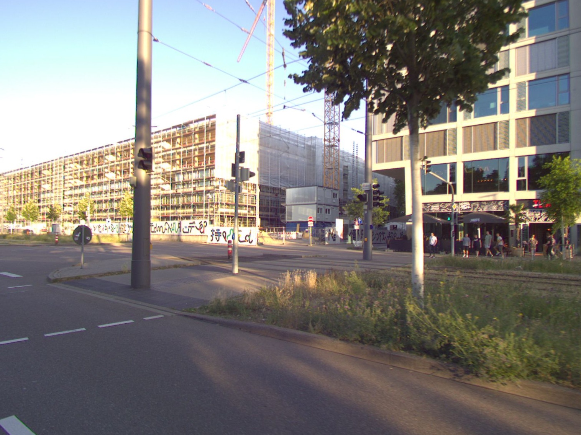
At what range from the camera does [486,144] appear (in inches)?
1427

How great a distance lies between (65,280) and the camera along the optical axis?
962 centimetres

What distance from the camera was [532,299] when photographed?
21.1 ft

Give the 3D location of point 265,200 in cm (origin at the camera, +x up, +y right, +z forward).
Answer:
(329, -492, 7450)

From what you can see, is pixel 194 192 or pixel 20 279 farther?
pixel 194 192

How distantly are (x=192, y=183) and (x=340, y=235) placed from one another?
31.2 m

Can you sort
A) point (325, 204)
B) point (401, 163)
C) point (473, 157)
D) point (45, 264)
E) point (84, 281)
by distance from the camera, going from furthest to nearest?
point (325, 204), point (401, 163), point (473, 157), point (45, 264), point (84, 281)

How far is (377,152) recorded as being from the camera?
1670 inches

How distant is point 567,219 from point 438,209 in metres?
12.9

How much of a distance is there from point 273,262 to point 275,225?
60718mm

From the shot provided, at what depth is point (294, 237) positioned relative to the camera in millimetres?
56141

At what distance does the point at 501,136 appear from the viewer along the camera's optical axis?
35.5 meters

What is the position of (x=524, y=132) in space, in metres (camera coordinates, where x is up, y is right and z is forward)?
(7.14, 20.11, 34.54)

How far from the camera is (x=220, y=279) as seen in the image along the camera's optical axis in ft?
32.7

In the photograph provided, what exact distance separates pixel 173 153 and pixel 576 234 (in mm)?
61389

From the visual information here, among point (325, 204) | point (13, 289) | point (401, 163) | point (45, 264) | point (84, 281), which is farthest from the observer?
point (325, 204)

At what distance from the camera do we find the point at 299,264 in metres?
15.2

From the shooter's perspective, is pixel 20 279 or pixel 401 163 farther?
pixel 401 163

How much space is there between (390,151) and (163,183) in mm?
48794

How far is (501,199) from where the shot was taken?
35.1m

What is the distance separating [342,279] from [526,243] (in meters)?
25.9

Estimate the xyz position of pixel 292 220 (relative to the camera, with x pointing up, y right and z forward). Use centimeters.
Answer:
(-41, 32, 6405)

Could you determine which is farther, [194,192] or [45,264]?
[194,192]
